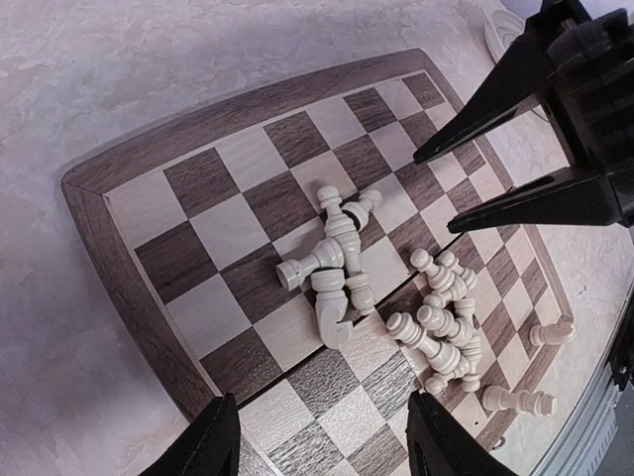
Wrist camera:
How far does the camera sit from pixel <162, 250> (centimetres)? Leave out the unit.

15.5

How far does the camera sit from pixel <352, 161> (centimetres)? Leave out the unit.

20.6

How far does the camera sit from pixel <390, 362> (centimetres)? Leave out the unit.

18.3

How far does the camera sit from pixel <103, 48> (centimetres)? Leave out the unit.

18.9

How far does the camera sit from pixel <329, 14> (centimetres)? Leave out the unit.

27.0

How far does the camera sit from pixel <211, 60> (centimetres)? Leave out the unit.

21.6

